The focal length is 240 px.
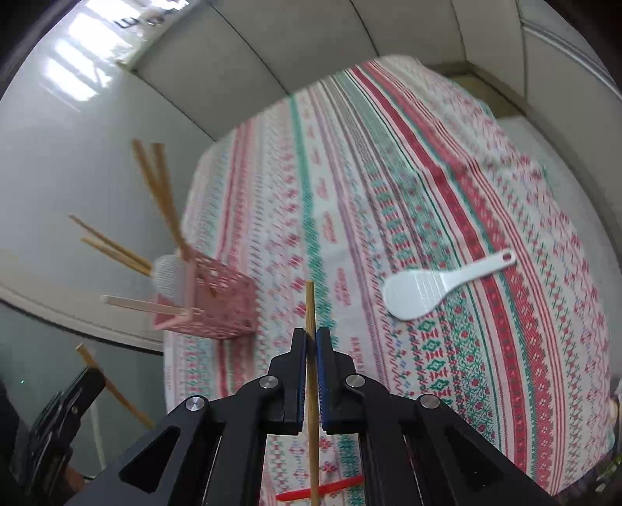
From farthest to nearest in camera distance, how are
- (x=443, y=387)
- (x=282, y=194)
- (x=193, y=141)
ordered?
(x=193, y=141) → (x=282, y=194) → (x=443, y=387)

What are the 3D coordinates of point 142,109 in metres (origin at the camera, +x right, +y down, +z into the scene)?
(-0.612, -0.591, 0.545)

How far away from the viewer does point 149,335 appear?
379 mm

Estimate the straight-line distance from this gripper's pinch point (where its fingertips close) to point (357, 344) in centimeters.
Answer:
9.3

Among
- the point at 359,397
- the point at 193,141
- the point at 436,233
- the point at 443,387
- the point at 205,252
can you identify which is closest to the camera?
the point at 359,397

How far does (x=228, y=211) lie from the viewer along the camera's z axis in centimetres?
38.3

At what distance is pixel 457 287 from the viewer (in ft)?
0.60

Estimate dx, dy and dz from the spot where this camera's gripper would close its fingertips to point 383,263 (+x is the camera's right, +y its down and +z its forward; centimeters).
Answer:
(6.6, -4.7, 9.3)

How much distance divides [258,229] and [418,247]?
8.42 inches

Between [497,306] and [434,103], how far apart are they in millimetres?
300

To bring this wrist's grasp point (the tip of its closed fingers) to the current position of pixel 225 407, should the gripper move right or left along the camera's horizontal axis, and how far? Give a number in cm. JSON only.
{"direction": "left", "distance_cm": 2.9}

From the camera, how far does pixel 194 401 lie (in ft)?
0.21

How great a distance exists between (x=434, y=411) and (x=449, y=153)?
277mm

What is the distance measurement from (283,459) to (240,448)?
21.1 cm

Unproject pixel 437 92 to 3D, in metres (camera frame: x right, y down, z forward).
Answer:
(0.200, -0.291, 0.262)

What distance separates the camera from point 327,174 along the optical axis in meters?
0.30

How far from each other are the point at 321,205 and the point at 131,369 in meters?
0.45

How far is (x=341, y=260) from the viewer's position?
244 mm

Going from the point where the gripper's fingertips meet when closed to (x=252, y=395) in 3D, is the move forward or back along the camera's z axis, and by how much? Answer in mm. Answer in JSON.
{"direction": "back", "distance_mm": 61}

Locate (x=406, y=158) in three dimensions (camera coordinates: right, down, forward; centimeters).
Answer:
(11.4, -14.0, 25.3)

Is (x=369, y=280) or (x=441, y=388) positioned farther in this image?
(x=369, y=280)

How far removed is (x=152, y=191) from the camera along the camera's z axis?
170 mm

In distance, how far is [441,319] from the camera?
0.18 meters

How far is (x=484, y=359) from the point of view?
0.15 meters

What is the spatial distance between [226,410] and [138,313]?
437mm

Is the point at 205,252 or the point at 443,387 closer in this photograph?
the point at 443,387

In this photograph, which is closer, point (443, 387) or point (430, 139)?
point (443, 387)
